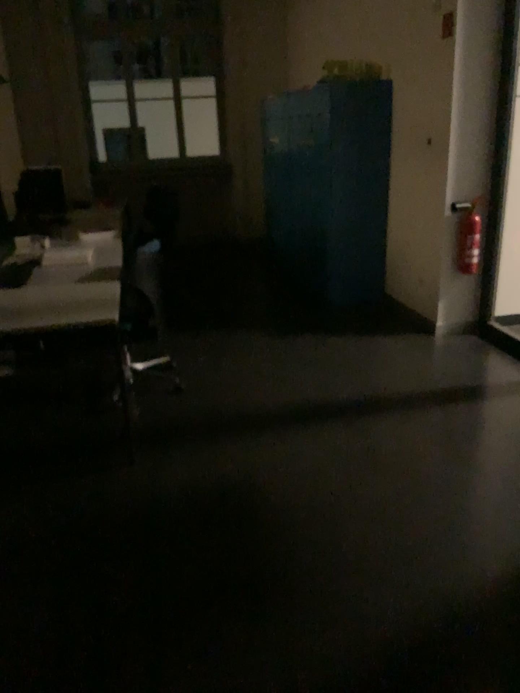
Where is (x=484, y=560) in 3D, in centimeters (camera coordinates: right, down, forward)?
(79, 78, 205)

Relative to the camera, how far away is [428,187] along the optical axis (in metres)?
4.06

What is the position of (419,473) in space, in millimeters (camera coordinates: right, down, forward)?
(710, 595, 2570)

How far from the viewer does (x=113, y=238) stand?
4055 millimetres

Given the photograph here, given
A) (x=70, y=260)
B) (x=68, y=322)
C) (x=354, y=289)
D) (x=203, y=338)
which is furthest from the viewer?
(x=354, y=289)

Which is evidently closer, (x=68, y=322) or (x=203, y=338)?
(x=68, y=322)

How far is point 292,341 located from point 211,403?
109 cm

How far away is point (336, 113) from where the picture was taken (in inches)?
185

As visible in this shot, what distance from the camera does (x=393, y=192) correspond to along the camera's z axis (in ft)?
15.2

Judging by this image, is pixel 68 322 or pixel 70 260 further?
pixel 70 260

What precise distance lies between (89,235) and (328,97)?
7.39 ft

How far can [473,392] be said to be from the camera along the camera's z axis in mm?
3287

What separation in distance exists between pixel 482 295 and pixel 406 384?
1.20 metres

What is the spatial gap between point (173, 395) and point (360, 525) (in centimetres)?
155

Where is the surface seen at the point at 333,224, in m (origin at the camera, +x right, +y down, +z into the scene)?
(0.62, -0.96, 4.88)

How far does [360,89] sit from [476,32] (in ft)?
3.57

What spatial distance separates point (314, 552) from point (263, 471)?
0.59 metres

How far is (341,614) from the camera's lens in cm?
186

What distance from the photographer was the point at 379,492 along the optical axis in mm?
2457

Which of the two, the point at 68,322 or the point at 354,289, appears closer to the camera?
the point at 68,322

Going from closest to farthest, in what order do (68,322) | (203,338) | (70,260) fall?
(68,322)
(70,260)
(203,338)

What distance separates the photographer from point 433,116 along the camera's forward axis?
12.8 feet

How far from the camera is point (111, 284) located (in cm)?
304
